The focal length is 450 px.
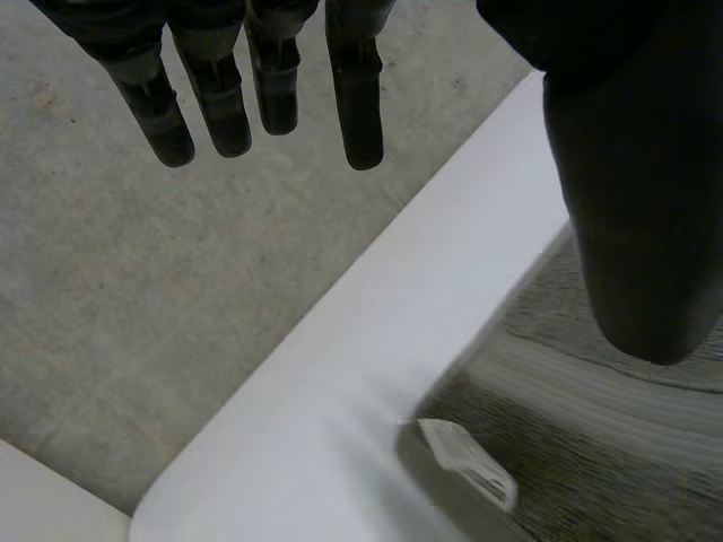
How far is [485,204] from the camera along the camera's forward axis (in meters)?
0.482

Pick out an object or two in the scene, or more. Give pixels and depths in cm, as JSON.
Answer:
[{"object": "towel", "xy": [610, 452], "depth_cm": 19.4}, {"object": "white tag", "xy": [467, 461], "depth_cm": 24.4}]

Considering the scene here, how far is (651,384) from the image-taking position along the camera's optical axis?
0.203 meters

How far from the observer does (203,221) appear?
1.904 feet

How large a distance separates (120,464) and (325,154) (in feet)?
1.628

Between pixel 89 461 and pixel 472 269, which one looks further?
pixel 89 461

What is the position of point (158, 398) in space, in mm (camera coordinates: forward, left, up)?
(576, 266, -161)

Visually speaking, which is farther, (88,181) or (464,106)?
(464,106)

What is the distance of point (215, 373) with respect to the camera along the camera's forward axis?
60.0cm

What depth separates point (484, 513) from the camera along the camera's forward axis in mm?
214

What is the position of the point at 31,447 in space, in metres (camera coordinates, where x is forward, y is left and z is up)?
(0.525, 0.396, -0.207)

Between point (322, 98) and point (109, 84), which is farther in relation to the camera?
point (322, 98)

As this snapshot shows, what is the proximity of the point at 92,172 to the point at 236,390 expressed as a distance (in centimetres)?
33.1

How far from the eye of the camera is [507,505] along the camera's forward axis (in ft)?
0.684

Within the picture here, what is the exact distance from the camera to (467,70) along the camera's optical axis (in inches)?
28.12

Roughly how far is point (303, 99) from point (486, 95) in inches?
12.38

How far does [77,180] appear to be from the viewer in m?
0.522

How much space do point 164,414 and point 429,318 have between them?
40.1cm
